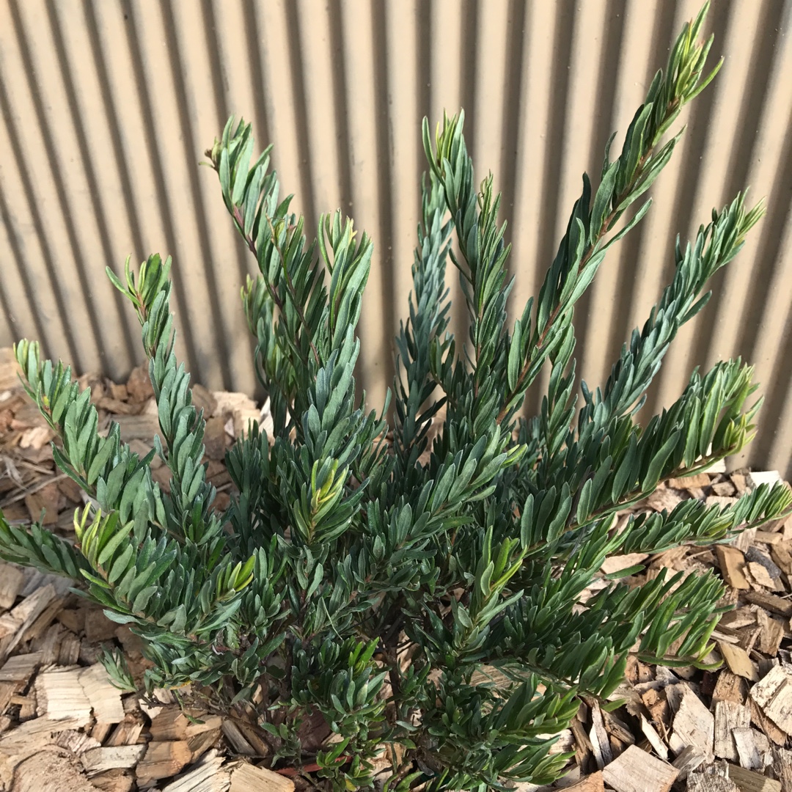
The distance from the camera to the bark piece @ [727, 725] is 0.599m.
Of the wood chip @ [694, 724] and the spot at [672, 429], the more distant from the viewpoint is the wood chip @ [694, 724].
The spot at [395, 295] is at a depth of 0.728m.
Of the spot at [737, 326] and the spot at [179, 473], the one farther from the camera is the spot at [737, 326].
